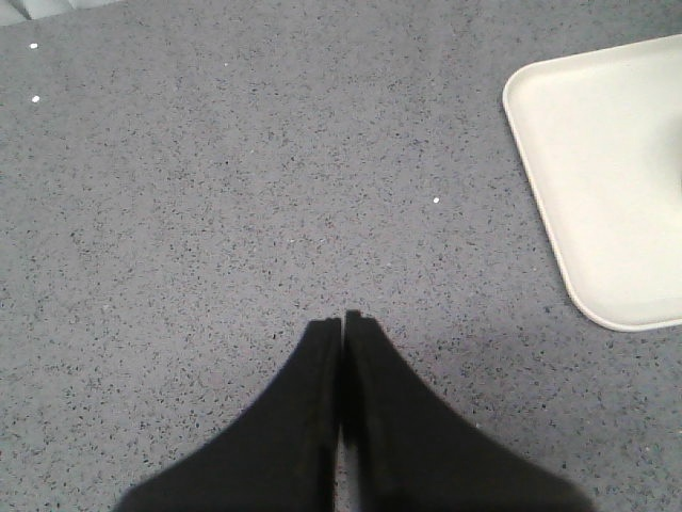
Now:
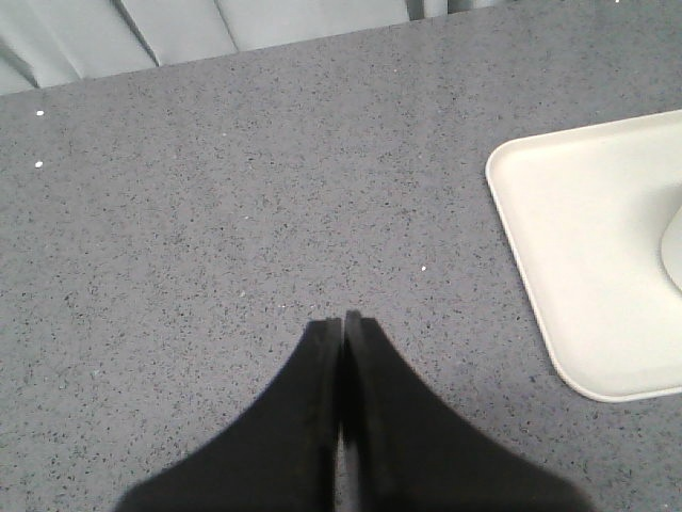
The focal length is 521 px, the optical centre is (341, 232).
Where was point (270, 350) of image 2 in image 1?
[279, 284]
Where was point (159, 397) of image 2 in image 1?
[170, 330]
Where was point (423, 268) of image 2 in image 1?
[436, 200]
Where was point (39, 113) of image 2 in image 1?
[33, 46]
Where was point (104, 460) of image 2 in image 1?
[119, 391]
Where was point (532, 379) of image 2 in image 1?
[547, 309]
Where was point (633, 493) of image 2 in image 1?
[648, 420]
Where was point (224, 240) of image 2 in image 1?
[229, 174]
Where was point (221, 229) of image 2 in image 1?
[225, 164]
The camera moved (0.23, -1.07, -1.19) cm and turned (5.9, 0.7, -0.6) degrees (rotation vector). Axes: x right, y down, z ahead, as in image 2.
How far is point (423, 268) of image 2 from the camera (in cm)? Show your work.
In image 1: (436, 200)
Lens distortion: small
With the camera's turn undone = (436, 200) rotated by (-5.9, -0.7, 0.6) degrees = (429, 255)
Shift in y = 255 − 268 = -13 px
Pixels from centre = 255 − 232 = 23 px
Depth = (focal length × move down − pixels from centre × move ahead) ÷ shift = (521 × (-1.07) − 23 × (-1.19)) ÷ (-13) = (-557.47 − (-27.37)) ÷ (-13) = -530.1 ÷ (-13) = 40.8 cm
